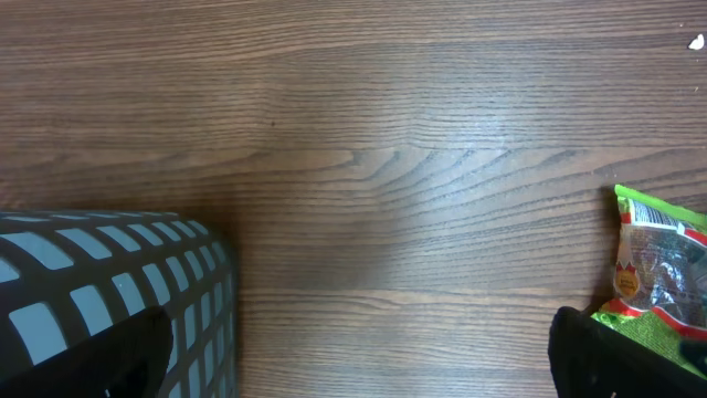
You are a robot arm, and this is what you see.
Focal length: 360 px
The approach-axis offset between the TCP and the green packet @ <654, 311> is 5.8 inches.
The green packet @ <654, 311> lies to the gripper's right.
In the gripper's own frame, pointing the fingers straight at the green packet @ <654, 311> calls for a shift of 9.5 inches right and 5.3 inches down.
